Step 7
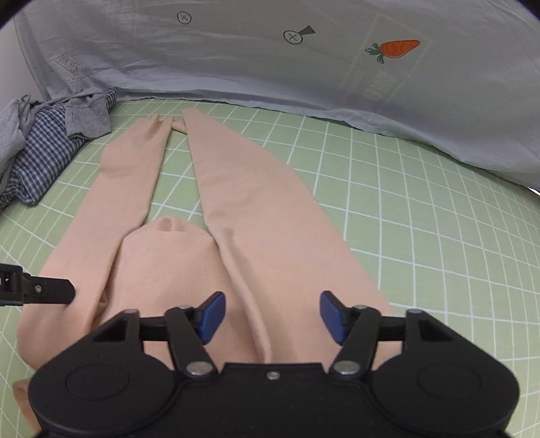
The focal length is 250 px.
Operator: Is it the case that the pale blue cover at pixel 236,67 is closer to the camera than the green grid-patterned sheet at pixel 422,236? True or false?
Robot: False
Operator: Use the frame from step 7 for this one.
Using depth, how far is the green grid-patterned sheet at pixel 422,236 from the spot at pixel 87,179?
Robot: 43.0 centimeters
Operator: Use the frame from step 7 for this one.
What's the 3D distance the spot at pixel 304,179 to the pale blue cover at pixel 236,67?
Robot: 24.5 centimeters
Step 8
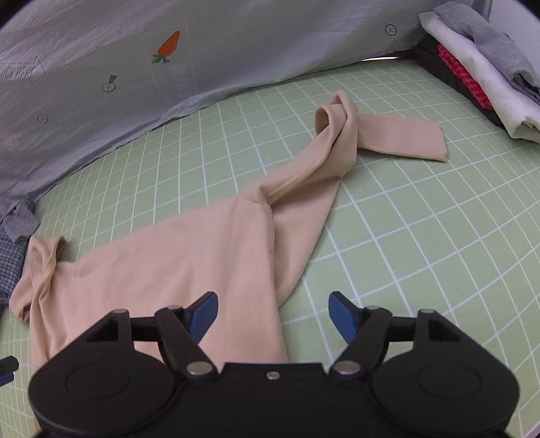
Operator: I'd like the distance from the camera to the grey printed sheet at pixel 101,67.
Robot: 28.2 centimeters
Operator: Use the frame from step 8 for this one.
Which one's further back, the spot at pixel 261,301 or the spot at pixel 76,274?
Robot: The spot at pixel 76,274
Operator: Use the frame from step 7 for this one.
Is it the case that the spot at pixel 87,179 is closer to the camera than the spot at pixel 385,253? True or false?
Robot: False
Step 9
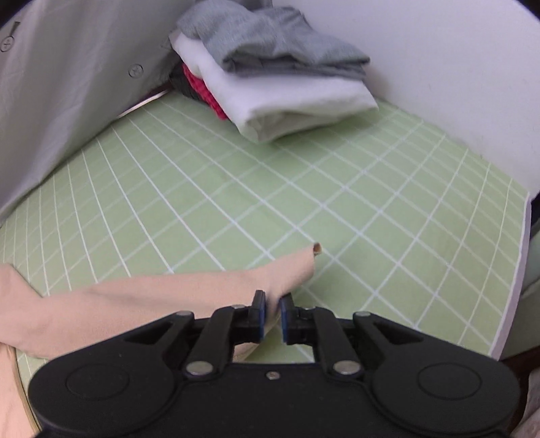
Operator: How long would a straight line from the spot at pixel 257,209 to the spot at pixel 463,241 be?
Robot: 22.1 centimeters
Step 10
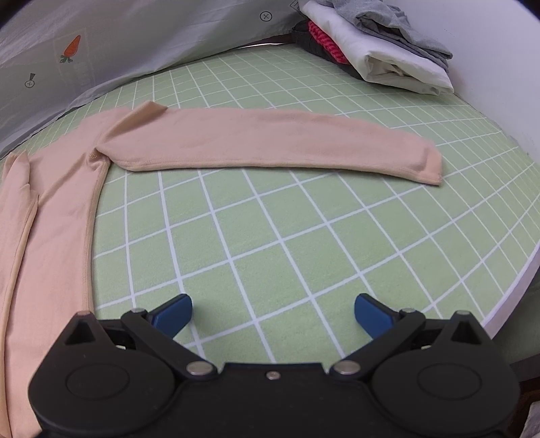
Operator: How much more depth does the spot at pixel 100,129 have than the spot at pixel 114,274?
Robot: 11.8 centimeters
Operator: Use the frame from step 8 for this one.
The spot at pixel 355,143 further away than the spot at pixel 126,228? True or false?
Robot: False
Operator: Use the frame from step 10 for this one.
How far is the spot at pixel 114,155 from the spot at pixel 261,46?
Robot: 48.9 centimeters
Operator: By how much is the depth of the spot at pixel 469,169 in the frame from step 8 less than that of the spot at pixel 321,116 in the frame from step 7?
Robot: 11.2 centimeters
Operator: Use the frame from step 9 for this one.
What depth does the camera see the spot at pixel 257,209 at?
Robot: 24.5 centimeters
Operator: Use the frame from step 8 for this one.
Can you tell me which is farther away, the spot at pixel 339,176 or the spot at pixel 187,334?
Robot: The spot at pixel 339,176
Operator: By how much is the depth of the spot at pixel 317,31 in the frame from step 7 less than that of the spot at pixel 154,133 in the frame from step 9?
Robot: 9.8 centimeters
